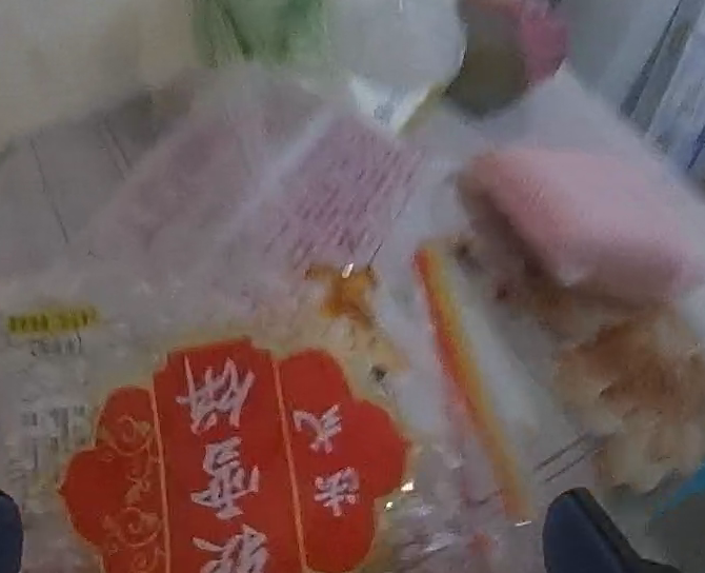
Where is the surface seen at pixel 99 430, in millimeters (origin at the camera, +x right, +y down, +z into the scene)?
(-58, 33, 140)

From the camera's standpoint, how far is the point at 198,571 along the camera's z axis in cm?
12.4

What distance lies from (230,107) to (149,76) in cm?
10.0

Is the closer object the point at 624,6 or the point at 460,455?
the point at 460,455

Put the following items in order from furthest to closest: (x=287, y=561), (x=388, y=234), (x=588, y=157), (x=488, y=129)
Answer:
(x=488, y=129)
(x=588, y=157)
(x=388, y=234)
(x=287, y=561)

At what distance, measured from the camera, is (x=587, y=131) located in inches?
15.39

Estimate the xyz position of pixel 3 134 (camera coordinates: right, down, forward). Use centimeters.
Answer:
(-14.4, -6.6, 23.9)

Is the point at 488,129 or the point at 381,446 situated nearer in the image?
the point at 381,446

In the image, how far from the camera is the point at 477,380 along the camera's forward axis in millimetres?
166

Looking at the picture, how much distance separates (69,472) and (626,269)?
22.7cm

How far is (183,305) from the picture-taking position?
0.539 ft

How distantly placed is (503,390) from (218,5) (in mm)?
202

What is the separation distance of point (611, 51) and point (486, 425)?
55.74 inches

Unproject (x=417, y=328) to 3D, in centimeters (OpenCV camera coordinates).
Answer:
(1.7, 1.1, 17.0)

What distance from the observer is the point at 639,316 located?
274 millimetres

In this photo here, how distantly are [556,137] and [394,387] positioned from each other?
271mm

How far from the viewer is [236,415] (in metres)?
0.143

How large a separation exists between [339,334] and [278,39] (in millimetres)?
139

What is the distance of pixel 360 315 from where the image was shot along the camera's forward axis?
0.544 feet

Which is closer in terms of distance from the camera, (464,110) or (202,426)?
(202,426)

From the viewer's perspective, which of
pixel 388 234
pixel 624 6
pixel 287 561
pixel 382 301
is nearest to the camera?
pixel 287 561

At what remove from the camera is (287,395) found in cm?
14.5

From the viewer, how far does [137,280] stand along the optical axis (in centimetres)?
17.2
